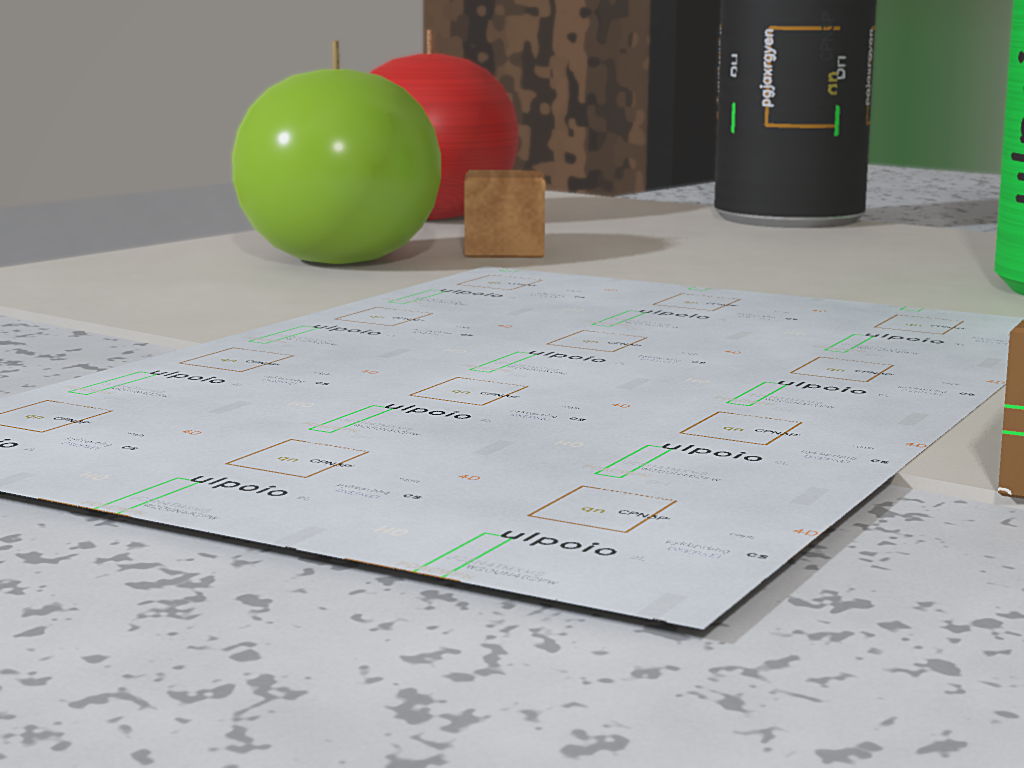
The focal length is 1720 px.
Measured across, the block at (504, 214) comes to 3.0 cm.
The block at (504, 214) lies at roughly 64.3 cm from the camera.
